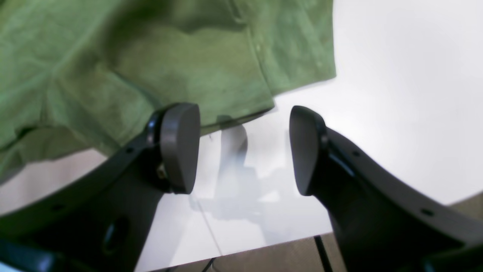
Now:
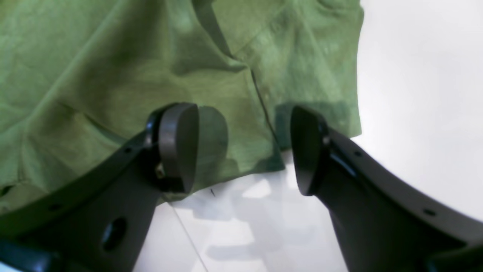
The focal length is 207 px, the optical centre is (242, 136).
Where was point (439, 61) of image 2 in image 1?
[405, 21]
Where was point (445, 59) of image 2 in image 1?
[410, 20]
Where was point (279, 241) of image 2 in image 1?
[271, 188]
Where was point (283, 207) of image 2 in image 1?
[275, 154]
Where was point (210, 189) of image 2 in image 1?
[212, 136]
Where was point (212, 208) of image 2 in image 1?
[212, 156]
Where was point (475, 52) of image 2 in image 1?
[435, 15]
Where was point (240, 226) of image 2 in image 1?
[237, 173]
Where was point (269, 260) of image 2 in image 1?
[262, 206]
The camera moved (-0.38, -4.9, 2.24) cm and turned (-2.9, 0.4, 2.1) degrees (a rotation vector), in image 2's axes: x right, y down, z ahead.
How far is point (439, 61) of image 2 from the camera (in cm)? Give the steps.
In image 1: (405, 21)
Lens distortion: small
With the camera's turn undone = (405, 21) rotated by (2.9, -0.4, -2.1) degrees = (403, 1)
Disparity in y = 1 - 61 = -60 px
Pixels from centre = 1 - 136 = -135 px
Depth = (focal length * move down - pixels from centre * move ahead) / disparity = (207 * (-4.9) - (-135) * 2.24) / (-60) = (-1014.3 - (-302.4)) / (-60) = -711.9 / (-60) = 11.9 cm
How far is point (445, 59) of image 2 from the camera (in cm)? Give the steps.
In image 1: (410, 20)
Lens distortion: small
With the camera's turn undone = (410, 20) rotated by (2.9, -0.4, -2.1) degrees = (408, 0)
Disparity in y = 0 - 59 = -59 px
Pixels from centre = 0 - 136 = -136 px
Depth = (focal length * move down - pixels from centre * move ahead) / disparity = (207 * (-4.9) - (-136) * 2.24) / (-59) = (-1014.3 - (-304.64)) / (-59) = -709.66 / (-59) = 12.0 cm
